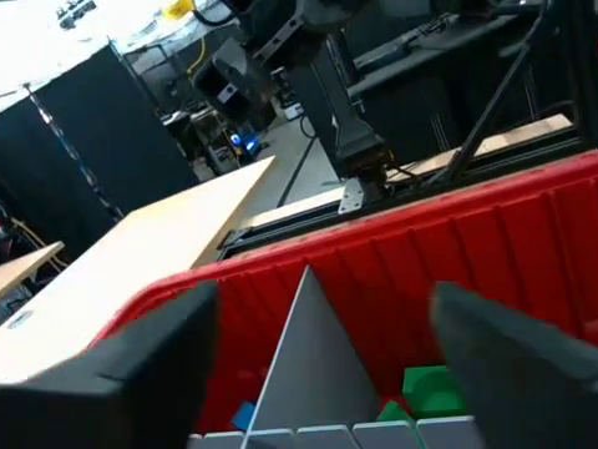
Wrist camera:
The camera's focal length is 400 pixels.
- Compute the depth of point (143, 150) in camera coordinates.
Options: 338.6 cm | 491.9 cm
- 338.6 cm
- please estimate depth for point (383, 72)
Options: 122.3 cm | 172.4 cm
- 122.3 cm
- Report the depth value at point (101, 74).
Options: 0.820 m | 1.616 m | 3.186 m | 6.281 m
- 3.186 m
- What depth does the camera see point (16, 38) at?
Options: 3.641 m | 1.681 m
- 3.641 m
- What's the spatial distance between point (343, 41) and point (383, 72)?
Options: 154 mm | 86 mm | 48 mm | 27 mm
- 154 mm
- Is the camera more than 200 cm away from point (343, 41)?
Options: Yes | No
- No
